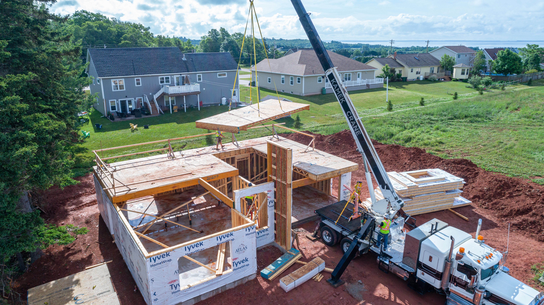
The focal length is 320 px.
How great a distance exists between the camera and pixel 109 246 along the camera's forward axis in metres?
14.0

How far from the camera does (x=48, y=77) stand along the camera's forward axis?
14.4 metres

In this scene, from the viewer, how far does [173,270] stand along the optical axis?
9.98 metres

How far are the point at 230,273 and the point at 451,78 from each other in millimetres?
68163

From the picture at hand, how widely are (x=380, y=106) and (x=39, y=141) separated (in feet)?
122

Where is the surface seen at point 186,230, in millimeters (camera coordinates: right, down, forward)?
(-3917, 3581, 14812)

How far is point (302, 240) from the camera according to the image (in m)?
14.2

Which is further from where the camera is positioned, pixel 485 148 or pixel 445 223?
pixel 485 148

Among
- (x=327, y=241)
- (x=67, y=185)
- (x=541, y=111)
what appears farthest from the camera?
(x=541, y=111)

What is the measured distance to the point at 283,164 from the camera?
12688 millimetres

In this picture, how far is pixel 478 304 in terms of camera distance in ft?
29.4

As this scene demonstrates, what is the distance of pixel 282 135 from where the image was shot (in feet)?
97.5

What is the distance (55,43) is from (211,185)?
15.4m

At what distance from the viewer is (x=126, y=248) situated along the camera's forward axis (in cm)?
1199

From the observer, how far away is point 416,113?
1321 inches

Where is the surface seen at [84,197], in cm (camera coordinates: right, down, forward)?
(-1105, 268, 1902)

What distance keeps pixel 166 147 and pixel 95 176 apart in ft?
37.0

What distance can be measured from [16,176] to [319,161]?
39.5 feet

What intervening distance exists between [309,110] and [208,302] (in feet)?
101

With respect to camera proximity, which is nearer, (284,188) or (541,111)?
(284,188)

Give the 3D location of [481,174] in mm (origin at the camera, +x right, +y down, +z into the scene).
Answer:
(12530, 1320, 19234)

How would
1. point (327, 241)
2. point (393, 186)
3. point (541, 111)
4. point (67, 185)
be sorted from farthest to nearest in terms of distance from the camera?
1. point (541, 111)
2. point (67, 185)
3. point (393, 186)
4. point (327, 241)
